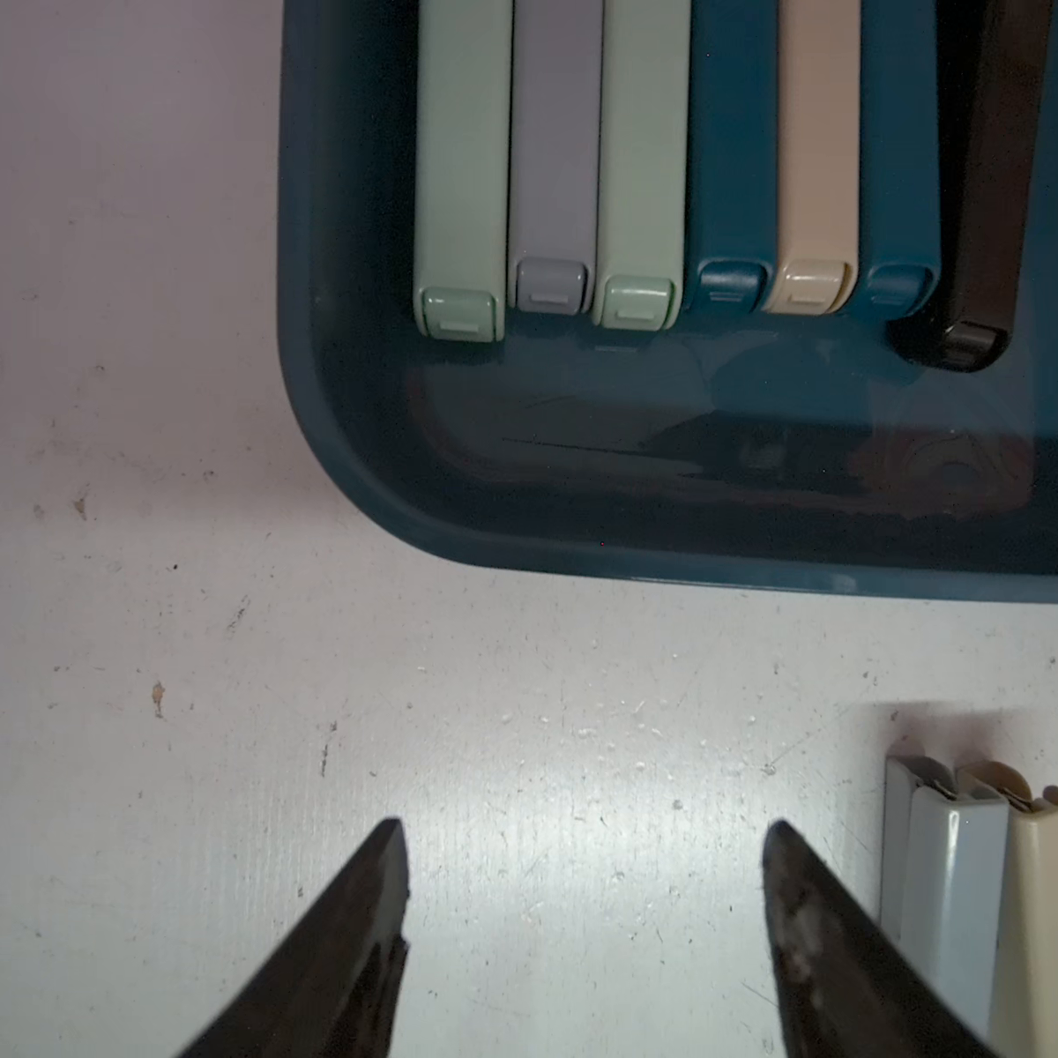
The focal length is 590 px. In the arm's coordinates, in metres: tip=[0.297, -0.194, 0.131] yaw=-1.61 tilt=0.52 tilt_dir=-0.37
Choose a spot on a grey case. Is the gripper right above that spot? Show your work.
Grey case: pixel (957, 860)
Going straight down, the gripper lands at: (515, 680)
Offset right in the picture ≈ 0.146 m
Offset up in the picture ≈ -0.055 m
Picture right, in the arm's axes = (cos(yaw), sin(yaw)) = (cos(-1.61), sin(-1.61)) = (-0.039, -0.999)
Picture up, in the arm's axes = (-sin(yaw), cos(yaw)) = (0.999, -0.039)
Move = offset right × picture right + offset up × picture up = 0.146 × (-0.039, -0.999) + (-0.055) × (0.999, -0.039) = (-0.061, -0.144) m
New position = tip + move = (0.297, -0.194) + (-0.061, -0.144) = (0.236, -0.338) m
Length of the move = √((-0.061)² + (-0.144)²) = 0.156 m
Lined up (within 0.02 m)? 0.156 ≥ 0.02, so no
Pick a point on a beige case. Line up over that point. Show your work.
Beige case: pixel (1050, 915)
Going straight down, the gripper lands at: (515, 680)
Offset right in the picture ≈ 0.185 m
Offset up in the picture ≈ -0.078 m
Picture right, in the arm's axes = (cos(yaw), sin(yaw)) = (cos(-1.61), sin(-1.61)) = (-0.039, -0.999)
Picture up, in the arm's axes = (-sin(yaw), cos(yaw)) = (0.999, -0.039)
Move = offset right × picture right + offset up × picture up = 0.185 × (-0.039, -0.999) + (-0.078) × (0.999, -0.039) = (-0.085, -0.182) m
New position = tip + move = (0.297, -0.194) + (-0.085, -0.182) = (0.212, -0.376) m
Length of the move = √((-0.085)² + (-0.182)²) = 0.201 m
Lined up already (within 0.02 m)? 0.201 ≥ 0.02, so no
